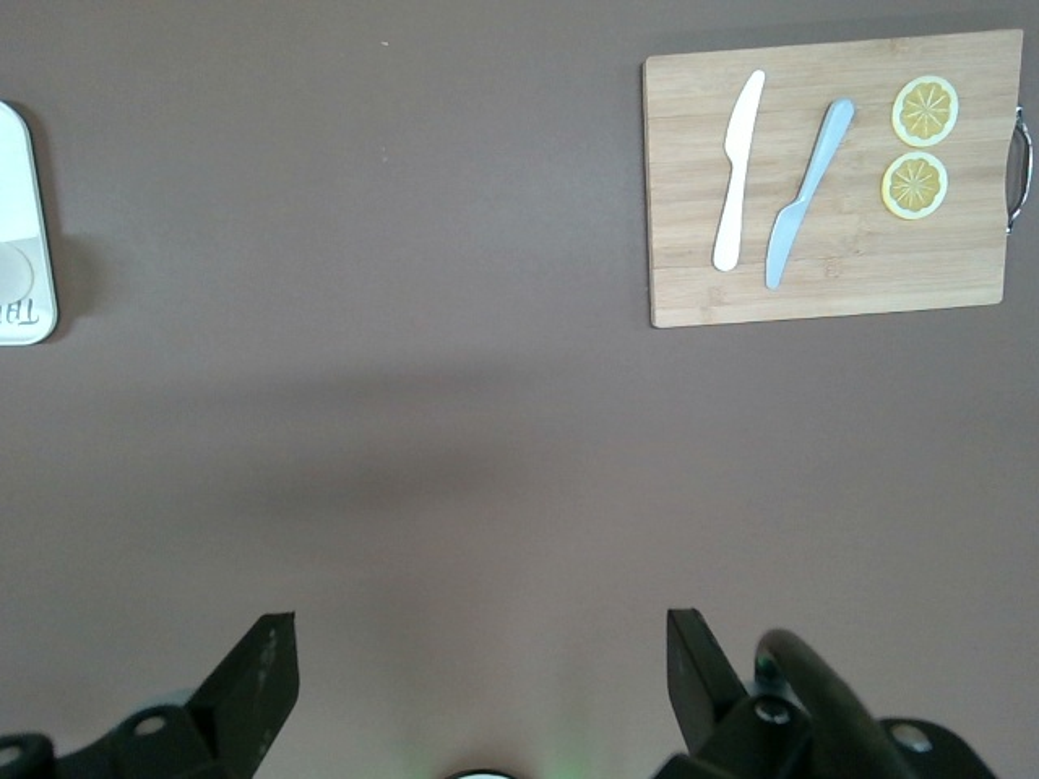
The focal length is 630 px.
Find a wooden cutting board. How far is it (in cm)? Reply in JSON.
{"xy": [861, 260], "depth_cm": 57.5}
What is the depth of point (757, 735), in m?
0.098
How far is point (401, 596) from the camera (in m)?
0.645
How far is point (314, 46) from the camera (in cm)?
55.0
